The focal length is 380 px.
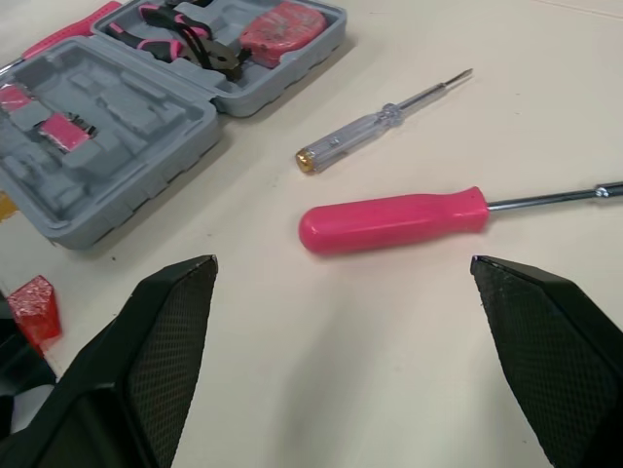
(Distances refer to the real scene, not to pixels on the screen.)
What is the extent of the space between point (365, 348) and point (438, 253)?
0.05 meters

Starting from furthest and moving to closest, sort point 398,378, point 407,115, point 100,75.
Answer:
point 100,75 > point 407,115 > point 398,378

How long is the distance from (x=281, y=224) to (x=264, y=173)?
1.49 inches

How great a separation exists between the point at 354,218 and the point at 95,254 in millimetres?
138

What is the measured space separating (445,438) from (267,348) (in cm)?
7.5

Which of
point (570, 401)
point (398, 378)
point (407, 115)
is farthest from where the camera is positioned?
point (407, 115)

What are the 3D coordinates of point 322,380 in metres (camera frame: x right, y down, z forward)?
(0.005, 0.058, 0.148)

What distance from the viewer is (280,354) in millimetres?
157

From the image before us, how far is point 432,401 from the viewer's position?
0.14m

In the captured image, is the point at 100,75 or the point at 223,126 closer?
the point at 223,126

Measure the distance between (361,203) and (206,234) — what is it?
81 millimetres

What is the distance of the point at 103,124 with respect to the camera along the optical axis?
0.26 m

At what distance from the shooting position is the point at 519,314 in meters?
0.08

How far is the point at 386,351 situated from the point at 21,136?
281mm

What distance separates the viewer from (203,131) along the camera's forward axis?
0.22 metres

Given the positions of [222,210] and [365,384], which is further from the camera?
[222,210]

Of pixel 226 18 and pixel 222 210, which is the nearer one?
pixel 222 210

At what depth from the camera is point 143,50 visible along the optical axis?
30.3 centimetres

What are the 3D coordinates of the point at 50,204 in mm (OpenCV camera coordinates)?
(-150, -17, 216)

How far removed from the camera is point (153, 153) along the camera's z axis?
0.23 meters

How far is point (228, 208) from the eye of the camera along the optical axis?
20.4 cm

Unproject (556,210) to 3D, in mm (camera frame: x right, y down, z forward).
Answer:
(112, -11, 169)

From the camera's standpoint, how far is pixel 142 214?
210 millimetres
